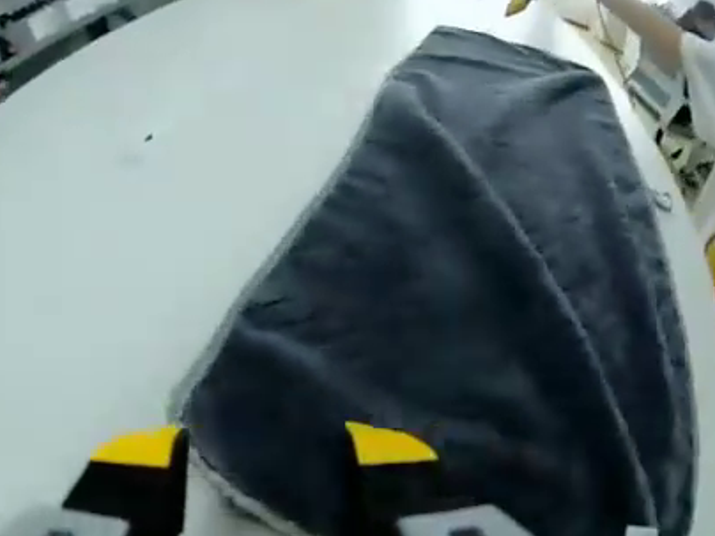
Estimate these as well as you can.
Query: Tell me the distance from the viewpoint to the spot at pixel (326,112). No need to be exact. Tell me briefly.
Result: Estimated at 34 centimeters.
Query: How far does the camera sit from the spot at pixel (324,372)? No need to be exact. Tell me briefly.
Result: Estimated at 17 centimeters.
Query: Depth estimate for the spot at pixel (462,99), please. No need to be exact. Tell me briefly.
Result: Roughly 35 centimeters.
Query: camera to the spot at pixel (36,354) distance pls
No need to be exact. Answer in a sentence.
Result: The spot at pixel (36,354) sits about 17 centimeters away.
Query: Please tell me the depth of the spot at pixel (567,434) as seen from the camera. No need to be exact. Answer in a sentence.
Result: It's roughly 15 centimeters from the lens.
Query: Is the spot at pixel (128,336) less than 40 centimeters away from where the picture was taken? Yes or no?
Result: Yes
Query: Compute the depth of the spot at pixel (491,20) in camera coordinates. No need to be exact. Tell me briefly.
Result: Roughly 63 centimeters from the viewpoint.
